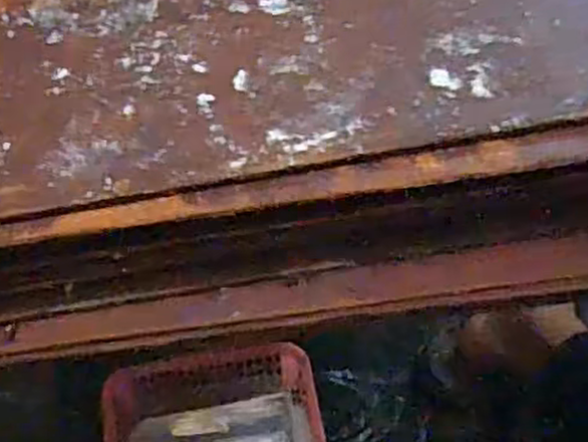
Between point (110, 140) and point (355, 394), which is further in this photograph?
point (355, 394)

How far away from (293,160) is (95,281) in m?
0.12

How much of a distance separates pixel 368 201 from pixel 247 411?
14.66 inches

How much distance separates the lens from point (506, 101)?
35.9 cm

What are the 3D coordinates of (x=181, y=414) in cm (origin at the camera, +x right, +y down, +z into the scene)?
(-10.6, 18.0, 67.7)

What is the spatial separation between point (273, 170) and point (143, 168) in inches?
2.34

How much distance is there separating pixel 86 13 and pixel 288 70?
0.389 feet

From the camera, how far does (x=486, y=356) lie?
74.3 centimetres

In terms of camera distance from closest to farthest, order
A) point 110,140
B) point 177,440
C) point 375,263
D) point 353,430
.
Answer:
point 110,140
point 375,263
point 177,440
point 353,430

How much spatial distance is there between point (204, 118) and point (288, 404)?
405mm

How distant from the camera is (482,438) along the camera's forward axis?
28.76 inches

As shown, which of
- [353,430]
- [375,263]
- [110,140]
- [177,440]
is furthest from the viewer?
[353,430]

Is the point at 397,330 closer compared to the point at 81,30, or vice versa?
the point at 81,30

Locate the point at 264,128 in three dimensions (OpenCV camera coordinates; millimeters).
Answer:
(-15, -44, 347)

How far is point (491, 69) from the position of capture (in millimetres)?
369

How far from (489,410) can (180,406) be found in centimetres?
30.0

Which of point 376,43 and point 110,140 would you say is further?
point 376,43

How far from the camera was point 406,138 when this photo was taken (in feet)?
1.14

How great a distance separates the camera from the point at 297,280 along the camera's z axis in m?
0.38

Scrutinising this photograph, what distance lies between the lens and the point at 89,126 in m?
0.35

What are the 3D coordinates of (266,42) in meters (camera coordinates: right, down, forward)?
(-0.015, -0.092, 0.381)

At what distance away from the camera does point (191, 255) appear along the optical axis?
0.37m

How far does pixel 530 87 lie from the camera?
0.36 meters
